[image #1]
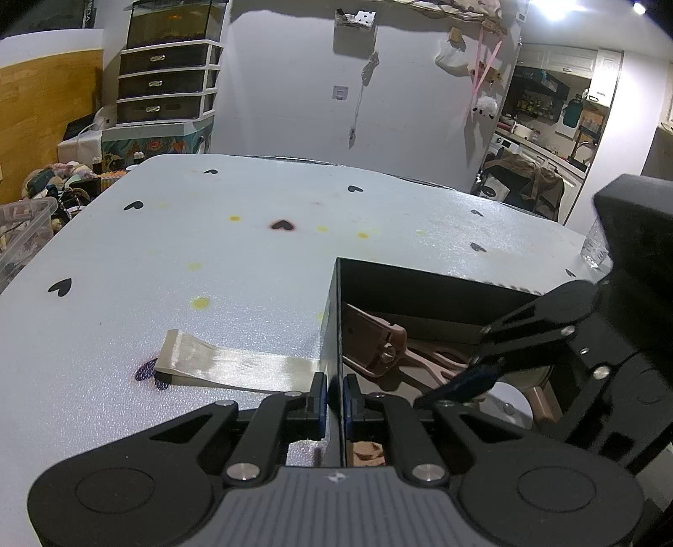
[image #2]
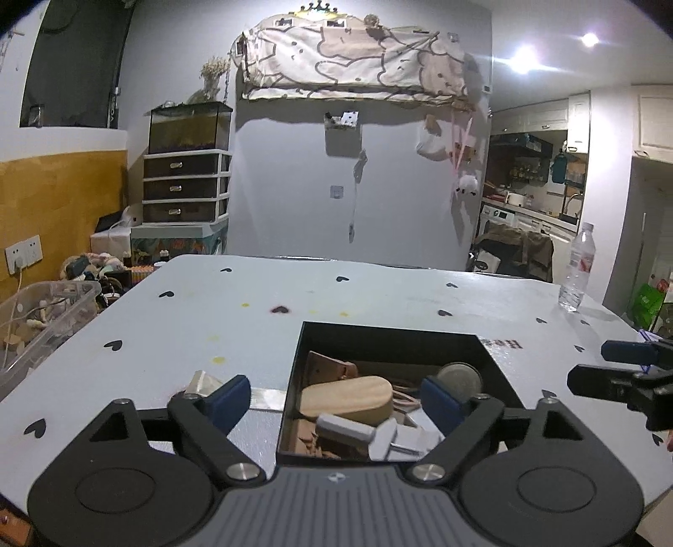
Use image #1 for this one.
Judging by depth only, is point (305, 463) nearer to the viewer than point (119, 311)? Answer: yep
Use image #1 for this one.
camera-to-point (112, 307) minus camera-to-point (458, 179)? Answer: -999 mm
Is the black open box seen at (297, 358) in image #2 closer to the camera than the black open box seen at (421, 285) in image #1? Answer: nope
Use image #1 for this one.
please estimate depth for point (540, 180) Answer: 1105 mm
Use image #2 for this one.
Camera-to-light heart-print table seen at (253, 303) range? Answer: 515 mm
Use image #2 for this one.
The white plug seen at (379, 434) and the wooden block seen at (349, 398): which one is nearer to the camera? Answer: the white plug
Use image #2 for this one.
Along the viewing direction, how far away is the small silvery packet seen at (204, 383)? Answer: 300 mm
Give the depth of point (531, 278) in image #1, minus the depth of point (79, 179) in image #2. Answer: -425 mm
